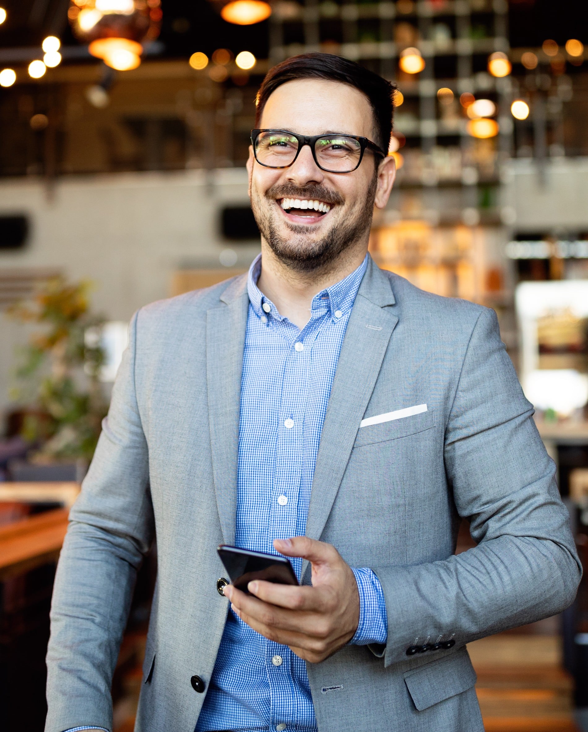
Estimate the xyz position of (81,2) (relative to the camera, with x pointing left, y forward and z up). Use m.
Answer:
(1.12, 3.92, 1.91)

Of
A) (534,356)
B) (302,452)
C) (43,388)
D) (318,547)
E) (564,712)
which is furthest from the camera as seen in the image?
(534,356)

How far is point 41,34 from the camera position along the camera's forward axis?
406 centimetres

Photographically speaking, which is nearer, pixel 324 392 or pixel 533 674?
pixel 324 392

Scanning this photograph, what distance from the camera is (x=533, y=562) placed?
1155 mm

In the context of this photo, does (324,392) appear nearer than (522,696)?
Yes

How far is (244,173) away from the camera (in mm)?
9672

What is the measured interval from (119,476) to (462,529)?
5.23 meters

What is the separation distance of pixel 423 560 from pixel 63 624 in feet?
2.04

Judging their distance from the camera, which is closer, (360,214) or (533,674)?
(360,214)

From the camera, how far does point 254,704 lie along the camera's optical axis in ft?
4.00

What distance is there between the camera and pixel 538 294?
9102 mm

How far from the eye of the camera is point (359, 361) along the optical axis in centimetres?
131

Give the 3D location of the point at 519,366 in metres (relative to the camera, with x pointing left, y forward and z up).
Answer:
(-2.71, 8.98, 0.00)

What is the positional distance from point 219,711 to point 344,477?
45 centimetres

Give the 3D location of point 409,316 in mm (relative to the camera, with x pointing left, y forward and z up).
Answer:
(-212, 1366, 90)

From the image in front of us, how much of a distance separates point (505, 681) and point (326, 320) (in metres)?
2.69

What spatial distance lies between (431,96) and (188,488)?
9110mm

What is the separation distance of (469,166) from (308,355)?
27.5 feet

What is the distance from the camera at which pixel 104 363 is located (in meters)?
5.25

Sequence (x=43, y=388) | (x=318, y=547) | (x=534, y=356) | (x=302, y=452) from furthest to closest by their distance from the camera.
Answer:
1. (x=534, y=356)
2. (x=43, y=388)
3. (x=302, y=452)
4. (x=318, y=547)

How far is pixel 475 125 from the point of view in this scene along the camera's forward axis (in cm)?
910

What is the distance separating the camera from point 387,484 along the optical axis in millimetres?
1228
